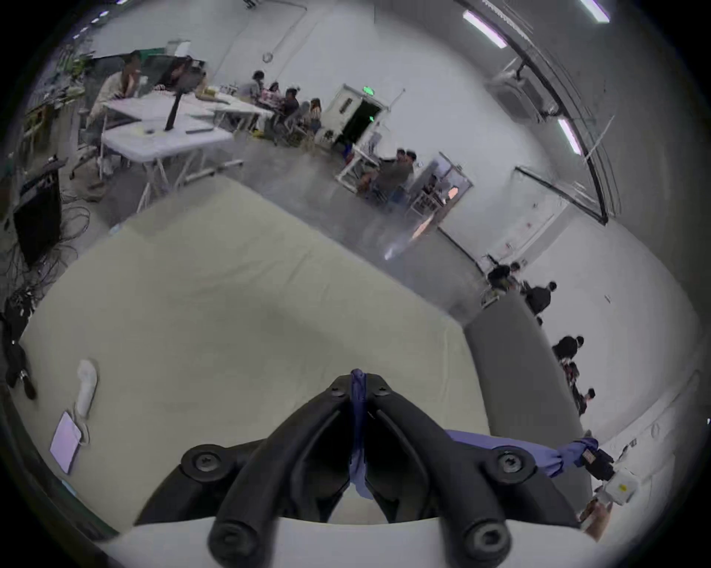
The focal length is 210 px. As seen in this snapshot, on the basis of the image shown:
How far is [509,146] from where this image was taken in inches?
184.98

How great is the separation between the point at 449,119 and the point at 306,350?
23.485 ft

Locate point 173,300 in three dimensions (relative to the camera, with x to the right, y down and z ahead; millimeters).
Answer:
(-522, 44, 456)

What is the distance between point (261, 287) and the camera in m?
0.688

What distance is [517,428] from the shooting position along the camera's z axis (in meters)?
0.719

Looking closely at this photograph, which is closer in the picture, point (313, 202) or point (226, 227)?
point (226, 227)

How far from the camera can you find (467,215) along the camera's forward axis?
648.5 centimetres

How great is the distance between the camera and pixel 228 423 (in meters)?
0.366

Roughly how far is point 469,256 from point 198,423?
28.418ft

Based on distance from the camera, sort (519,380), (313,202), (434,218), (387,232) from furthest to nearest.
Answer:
(434,218)
(387,232)
(313,202)
(519,380)

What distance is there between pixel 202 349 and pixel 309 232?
80.8 cm

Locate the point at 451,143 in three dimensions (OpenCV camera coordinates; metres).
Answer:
(2.935, -4.344, 5.095)

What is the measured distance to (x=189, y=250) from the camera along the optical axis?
58.1 cm

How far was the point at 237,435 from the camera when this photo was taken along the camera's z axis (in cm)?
35.9

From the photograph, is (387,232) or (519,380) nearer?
(519,380)

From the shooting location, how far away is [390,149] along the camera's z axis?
17.906 ft

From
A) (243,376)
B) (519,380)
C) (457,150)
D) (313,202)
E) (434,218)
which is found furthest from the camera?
(434,218)

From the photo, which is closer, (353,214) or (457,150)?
(353,214)

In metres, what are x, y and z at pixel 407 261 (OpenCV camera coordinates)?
(0.810, -0.370, 3.253)

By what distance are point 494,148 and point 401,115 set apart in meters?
3.168

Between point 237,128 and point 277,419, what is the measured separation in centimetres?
465.7

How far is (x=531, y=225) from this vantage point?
5683mm

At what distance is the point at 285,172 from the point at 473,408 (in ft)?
11.414
